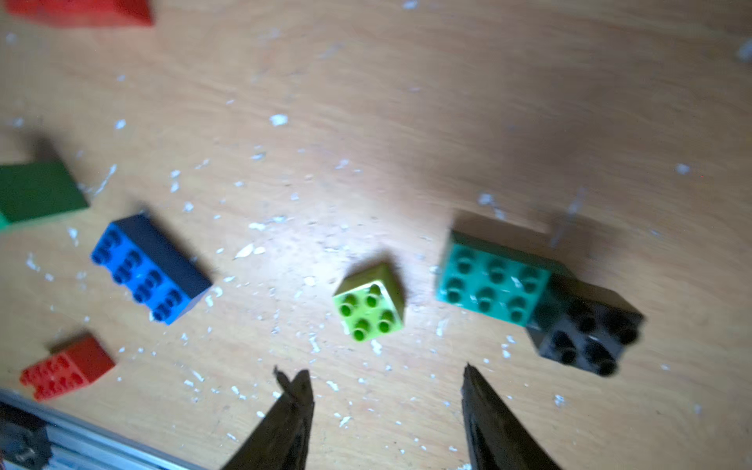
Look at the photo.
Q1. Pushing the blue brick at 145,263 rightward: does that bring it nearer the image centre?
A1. yes

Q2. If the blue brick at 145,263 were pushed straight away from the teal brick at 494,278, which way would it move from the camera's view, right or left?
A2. left

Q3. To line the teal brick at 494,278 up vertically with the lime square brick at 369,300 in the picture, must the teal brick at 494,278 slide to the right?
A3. no

